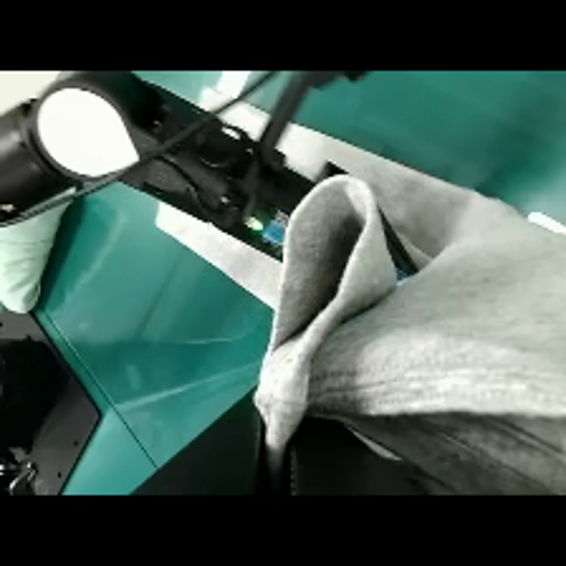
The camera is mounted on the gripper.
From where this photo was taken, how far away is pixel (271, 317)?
Approximately 20.6in.
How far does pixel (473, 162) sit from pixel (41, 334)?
Approximately 22.5in.
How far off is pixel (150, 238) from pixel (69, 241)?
Approximately 6.3in.
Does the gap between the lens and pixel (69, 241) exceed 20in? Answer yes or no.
Yes.
